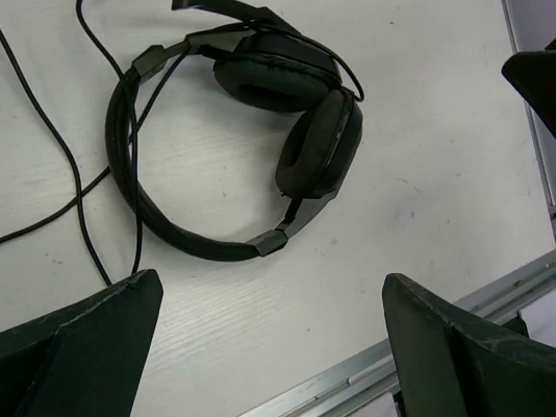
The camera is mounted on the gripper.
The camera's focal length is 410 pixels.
Input: Please tell me how long the dark earcup seen at (324,140) is. [cm] Answer in JSON.
Output: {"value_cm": 8.3}
